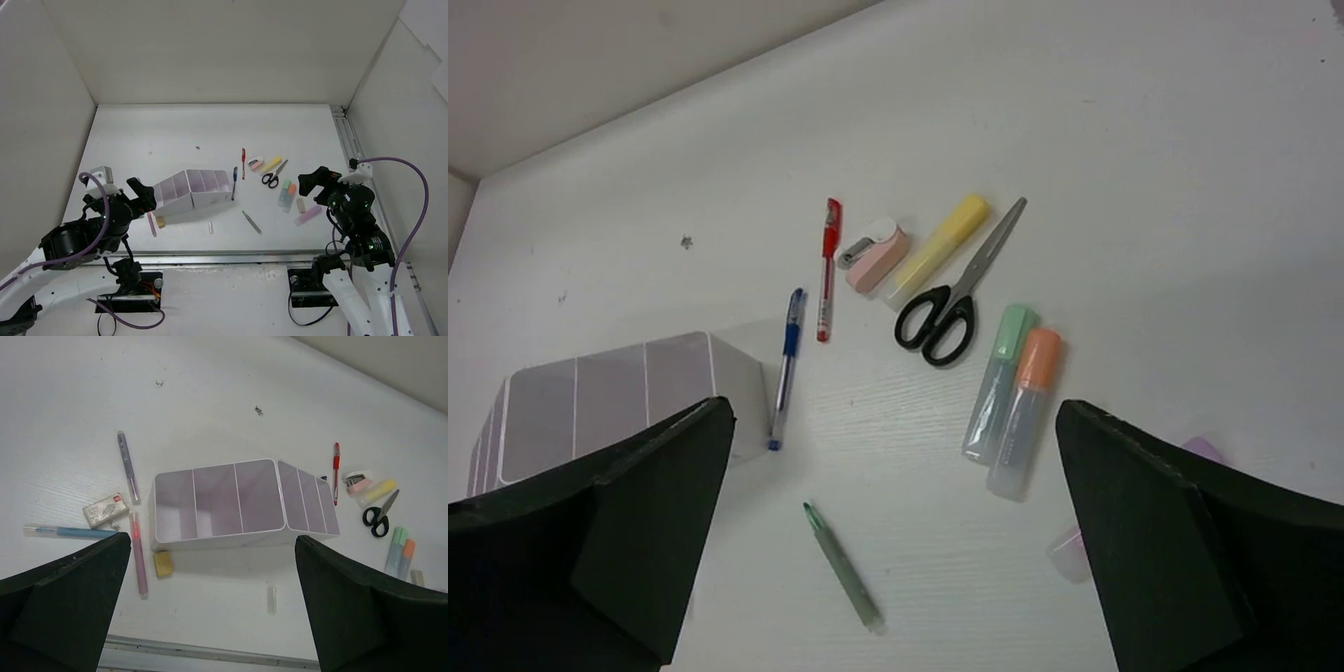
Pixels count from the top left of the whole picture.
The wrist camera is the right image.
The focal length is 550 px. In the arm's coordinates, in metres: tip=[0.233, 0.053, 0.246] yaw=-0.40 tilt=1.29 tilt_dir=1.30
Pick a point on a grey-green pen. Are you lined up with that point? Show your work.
Grey-green pen: pixel (843, 564)
Going straight down, the gripper lands at: (1052, 503)
Error right in the picture ≈ -0.151 m
Error up in the picture ≈ -0.036 m
Picture right, in the arm's axes = (cos(yaw), sin(yaw)) = (cos(-0.40), sin(-0.40)) = (0.921, -0.389)
Picture up, in the arm's axes = (-sin(yaw), cos(yaw)) = (0.389, 0.921)
Move = error right × picture right + error up × picture up = -0.151 × (0.921, -0.389) + (-0.036) × (0.389, 0.921) = (-0.153, 0.026) m
Goal = tip + move = (0.233, 0.053) + (-0.153, 0.026) = (0.080, 0.079) m
Length of the move = √((-0.153)² + 0.026²) = 0.155 m
Lined up (within 0.02 m)? 0.155 ≥ 0.02, so no
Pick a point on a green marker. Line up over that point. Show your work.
Green marker: pixel (999, 381)
Going straight down, the gripper lands at: (1052, 503)
Error right in the picture ≈ -0.026 m
Error up in the picture ≈ 0.085 m
Picture right, in the arm's axes = (cos(yaw), sin(yaw)) = (cos(-0.40), sin(-0.40)) = (0.921, -0.389)
Picture up, in the arm's axes = (-sin(yaw), cos(yaw)) = (0.389, 0.921)
Move = error right × picture right + error up × picture up = -0.026 × (0.921, -0.389) + 0.085 × (0.389, 0.921) = (0.009, 0.088) m
Goal = tip + move = (0.233, 0.053) + (0.009, 0.088) = (0.242, 0.141) m
Length of the move = √(0.009² + 0.088²) = 0.088 m
Lined up before moving (within 0.02 m)? 0.088 ≥ 0.02, so no
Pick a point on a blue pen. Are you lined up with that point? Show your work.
Blue pen: pixel (786, 364)
Going straight down, the gripper lands at: (1052, 503)
Error right in the picture ≈ -0.215 m
Error up in the picture ≈ 0.128 m
Picture right, in the arm's axes = (cos(yaw), sin(yaw)) = (cos(-0.40), sin(-0.40)) = (0.921, -0.389)
Picture up, in the arm's axes = (-sin(yaw), cos(yaw)) = (0.389, 0.921)
Move = error right × picture right + error up × picture up = -0.215 × (0.921, -0.389) + 0.128 × (0.389, 0.921) = (-0.148, 0.202) m
Goal = tip + move = (0.233, 0.053) + (-0.148, 0.202) = (0.085, 0.255) m
Length of the move = √((-0.148)² + 0.202²) = 0.250 m
Lined up (within 0.02 m)? 0.250 ≥ 0.02, so no
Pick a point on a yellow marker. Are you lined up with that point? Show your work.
Yellow marker: pixel (938, 250)
Going straight down, the gripper lands at: (1052, 503)
Error right in the picture ≈ -0.066 m
Error up in the picture ≈ 0.202 m
Picture right, in the arm's axes = (cos(yaw), sin(yaw)) = (cos(-0.40), sin(-0.40)) = (0.921, -0.389)
Picture up, in the arm's axes = (-sin(yaw), cos(yaw)) = (0.389, 0.921)
Move = error right × picture right + error up × picture up = -0.066 × (0.921, -0.389) + 0.202 × (0.389, 0.921) = (0.018, 0.212) m
Goal = tip + move = (0.233, 0.053) + (0.018, 0.212) = (0.251, 0.265) m
Length of the move = √(0.018² + 0.212²) = 0.213 m
Lined up (within 0.02 m)? 0.213 ≥ 0.02, so no
